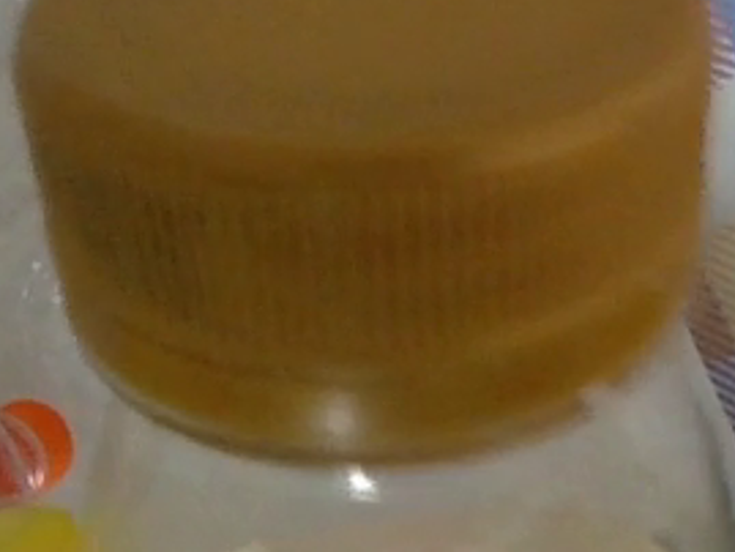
<question>point <15, 485> vs point <730, 255>, which is further away</question>
<answer>Probably point <730, 255>.</answer>
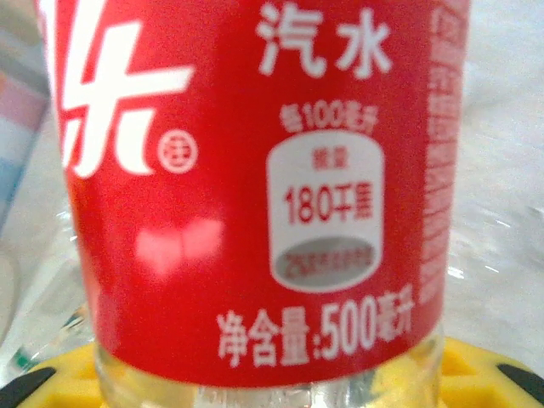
<question>point <67, 309> vs point <450, 322>, which is further away</question>
<answer>Probably point <67, 309>.</answer>
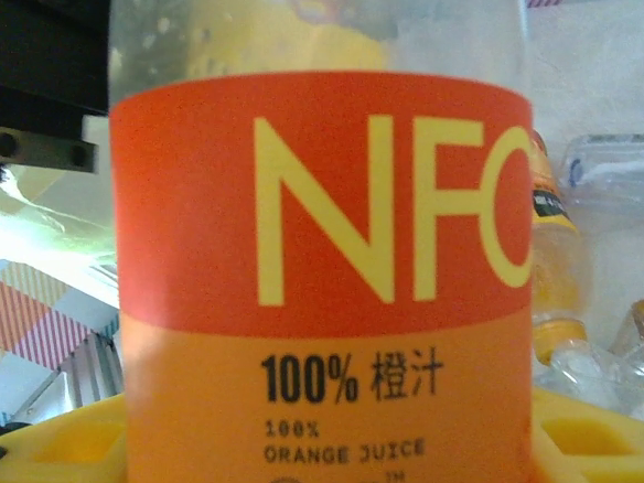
<question>point <573, 70> vs point <599, 357>, which is further away</question>
<answer>Probably point <573, 70>.</answer>
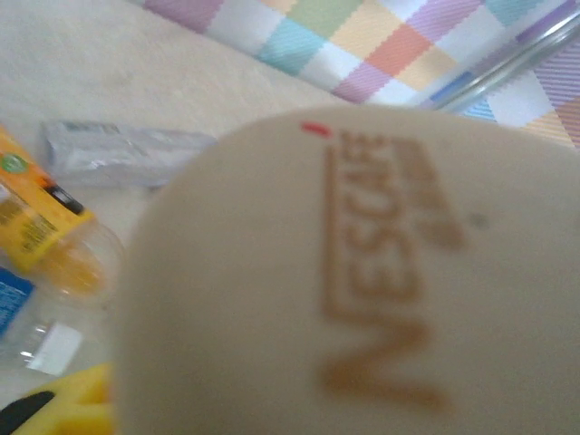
<question>point <151, 43> vs point <398, 84>, which is further away</question>
<answer>Probably point <398, 84>.</answer>
